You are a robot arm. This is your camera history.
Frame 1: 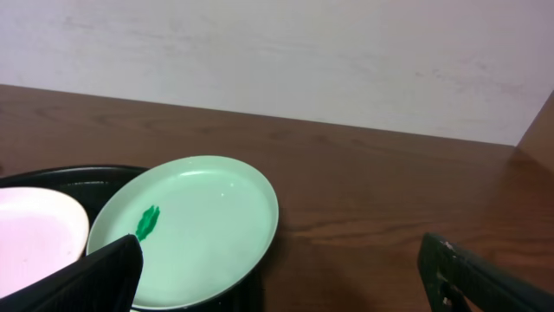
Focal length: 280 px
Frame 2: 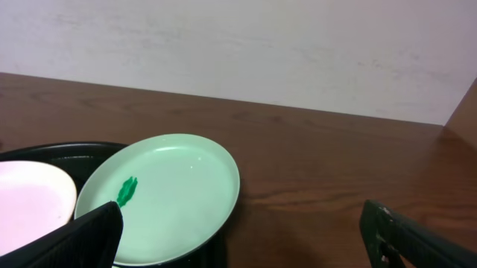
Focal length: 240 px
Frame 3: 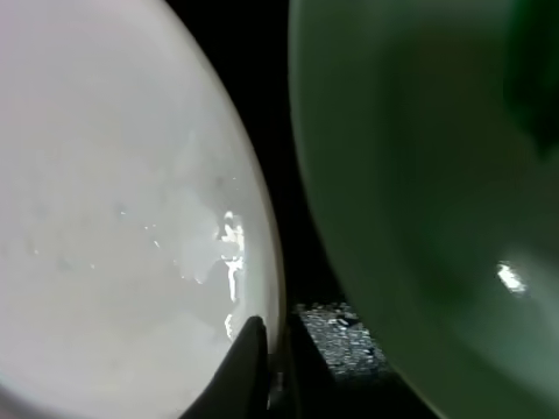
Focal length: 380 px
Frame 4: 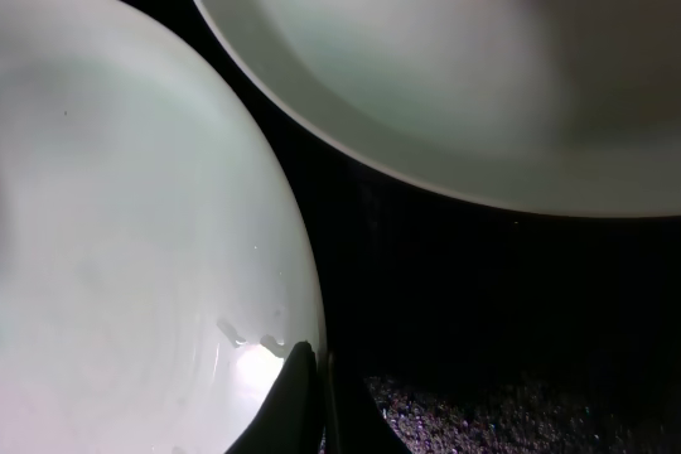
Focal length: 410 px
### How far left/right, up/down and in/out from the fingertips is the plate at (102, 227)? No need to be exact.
Left by 6cm, up by 2cm, forward by 4cm

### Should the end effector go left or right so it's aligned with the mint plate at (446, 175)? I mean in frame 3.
Right

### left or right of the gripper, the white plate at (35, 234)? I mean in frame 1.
Left

